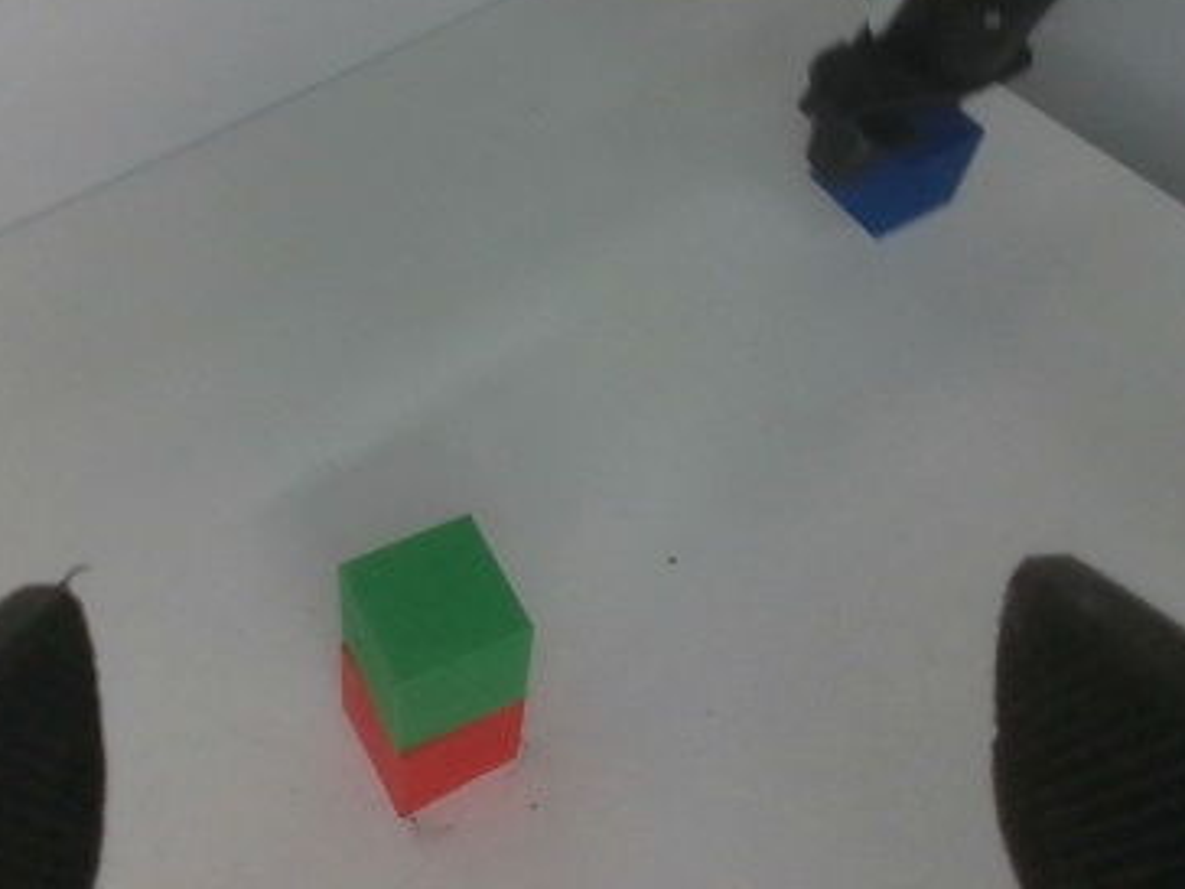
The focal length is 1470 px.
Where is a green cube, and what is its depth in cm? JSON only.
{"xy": [437, 623], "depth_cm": 48.4}
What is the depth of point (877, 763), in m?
0.565
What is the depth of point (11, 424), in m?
0.663
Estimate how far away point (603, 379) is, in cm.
68.2
